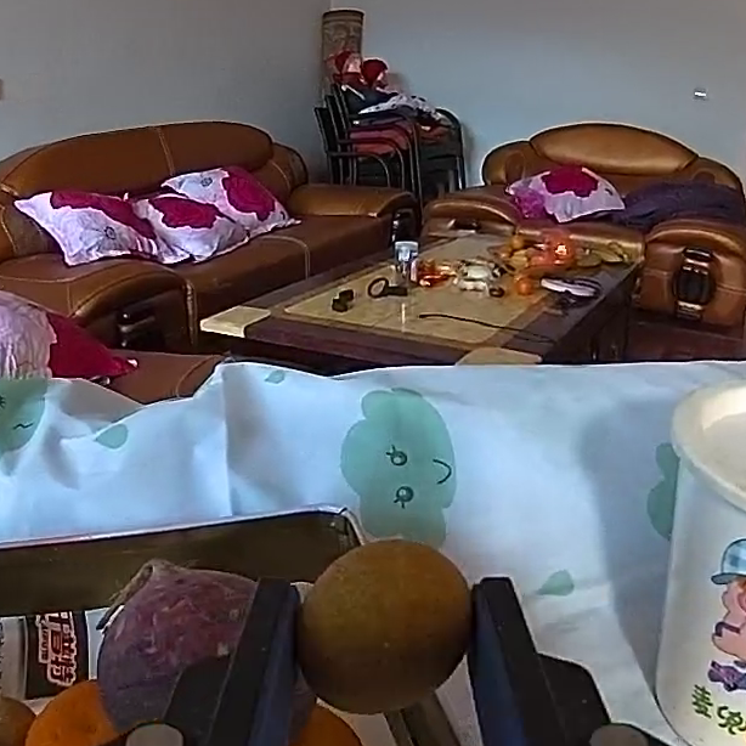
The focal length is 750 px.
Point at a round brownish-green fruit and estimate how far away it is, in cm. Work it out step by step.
Location: (384, 621)
Endpoints: (383, 541), (383, 712)
Apparent span = 712 − 541 = 171 px
Physical span ≈ 2.7 cm
Depth = focal length × physical span / apparent span = 750 × 2.7 / 171 = 11.8 cm
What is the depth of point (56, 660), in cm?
23.3
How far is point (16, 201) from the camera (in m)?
2.32
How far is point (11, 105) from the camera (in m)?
2.52
